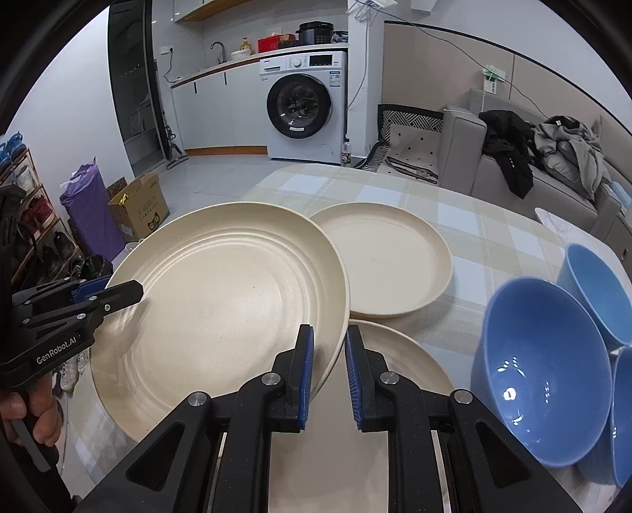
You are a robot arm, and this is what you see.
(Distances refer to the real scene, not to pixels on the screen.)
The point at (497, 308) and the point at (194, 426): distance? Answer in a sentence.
Measured in 3D, the distance from the point at (497, 308) to the point at (194, 426) is 193mm.
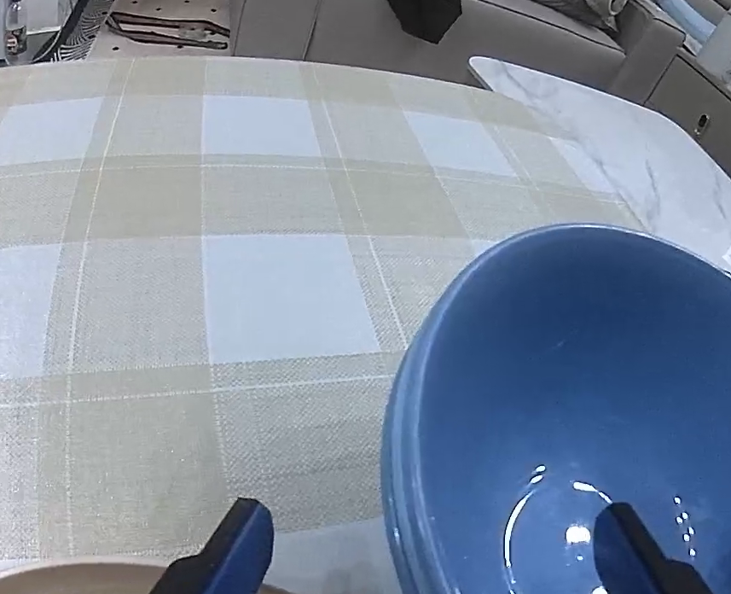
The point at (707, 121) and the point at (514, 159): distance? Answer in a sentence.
Measured in 3D, the distance from the point at (707, 121) to the point at (514, 159) is 1314mm.
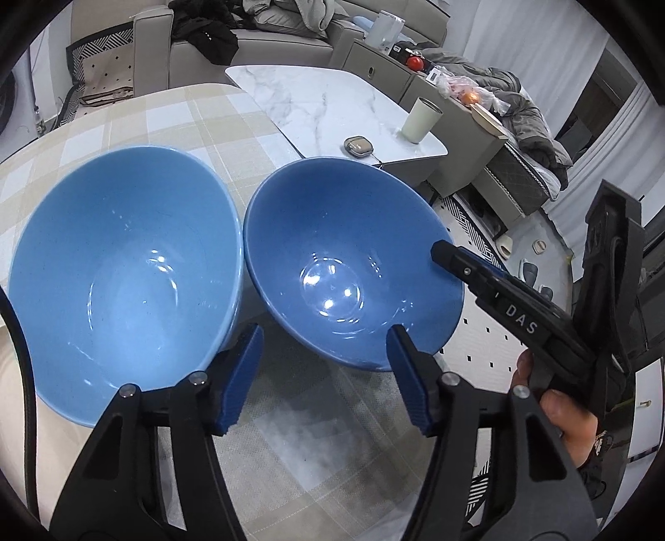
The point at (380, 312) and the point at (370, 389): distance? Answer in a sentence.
Measured in 3D, the distance from the point at (380, 312) to the point at (370, 389) is 86mm.
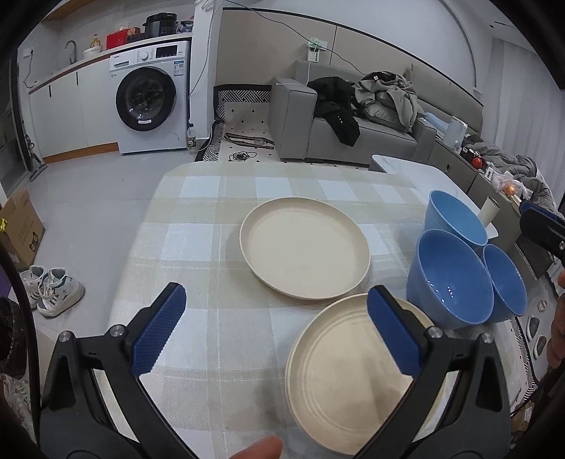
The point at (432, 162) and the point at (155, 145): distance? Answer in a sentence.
Measured in 3D, the distance from the point at (432, 162) to the point at (155, 145) is 2345mm.
